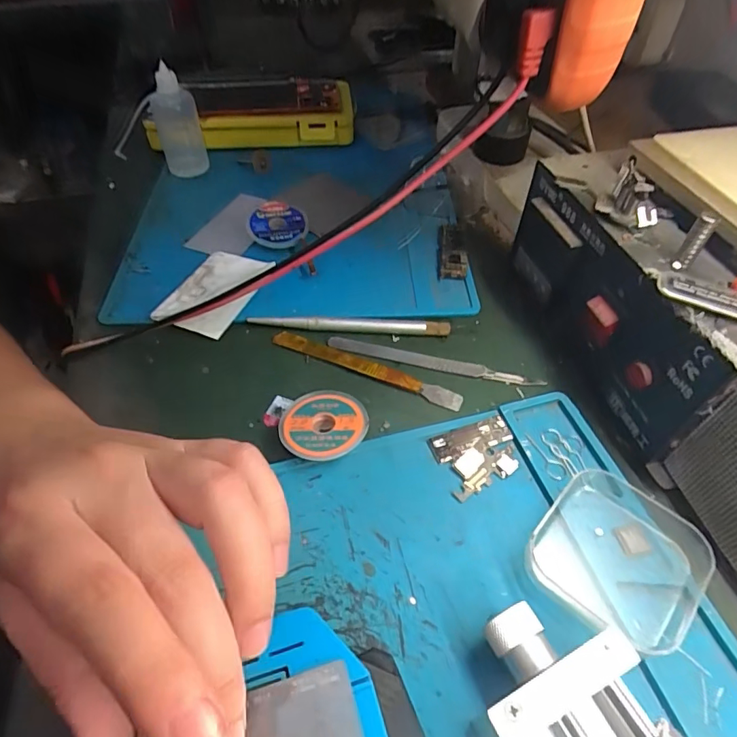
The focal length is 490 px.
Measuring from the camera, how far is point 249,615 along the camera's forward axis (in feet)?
0.481

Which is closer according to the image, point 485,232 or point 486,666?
point 486,666

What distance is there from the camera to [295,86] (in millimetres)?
460

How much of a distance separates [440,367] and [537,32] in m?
0.168

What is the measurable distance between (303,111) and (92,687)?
0.437m

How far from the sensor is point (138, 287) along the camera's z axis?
0.335 metres

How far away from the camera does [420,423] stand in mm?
266

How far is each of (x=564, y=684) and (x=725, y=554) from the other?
0.107m

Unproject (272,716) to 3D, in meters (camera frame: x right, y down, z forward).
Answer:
(-0.032, 0.115, 0.162)

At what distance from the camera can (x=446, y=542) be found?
0.224 meters

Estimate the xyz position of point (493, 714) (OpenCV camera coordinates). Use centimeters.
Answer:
(4.0, 11.1, 15.7)

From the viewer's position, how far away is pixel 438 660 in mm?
194

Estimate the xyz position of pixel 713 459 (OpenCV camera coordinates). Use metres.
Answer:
(0.150, 0.039, 0.212)

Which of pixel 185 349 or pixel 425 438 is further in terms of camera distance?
pixel 185 349

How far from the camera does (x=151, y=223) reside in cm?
37.9

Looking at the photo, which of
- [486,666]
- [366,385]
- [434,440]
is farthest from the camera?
[366,385]

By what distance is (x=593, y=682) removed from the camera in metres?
0.164

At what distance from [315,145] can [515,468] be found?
0.350 meters

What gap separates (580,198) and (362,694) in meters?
0.246

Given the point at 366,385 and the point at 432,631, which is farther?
the point at 366,385

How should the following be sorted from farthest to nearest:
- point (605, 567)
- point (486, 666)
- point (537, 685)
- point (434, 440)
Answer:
point (434, 440), point (605, 567), point (486, 666), point (537, 685)

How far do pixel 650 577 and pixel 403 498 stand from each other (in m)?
0.111

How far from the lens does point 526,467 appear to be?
247mm
